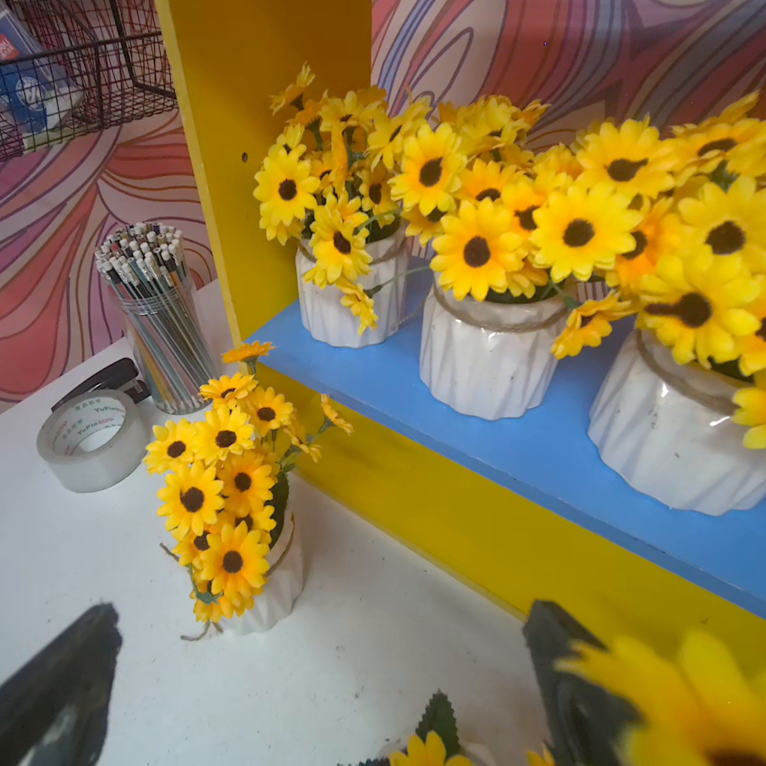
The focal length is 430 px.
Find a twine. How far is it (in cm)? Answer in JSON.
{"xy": [672, 378], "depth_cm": 20.9}
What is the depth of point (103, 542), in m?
0.405
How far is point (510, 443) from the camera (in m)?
0.281
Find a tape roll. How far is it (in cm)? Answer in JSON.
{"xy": [97, 413], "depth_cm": 49.5}
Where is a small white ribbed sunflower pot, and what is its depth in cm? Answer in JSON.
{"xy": [663, 432], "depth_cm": 21.8}
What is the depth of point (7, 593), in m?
0.374
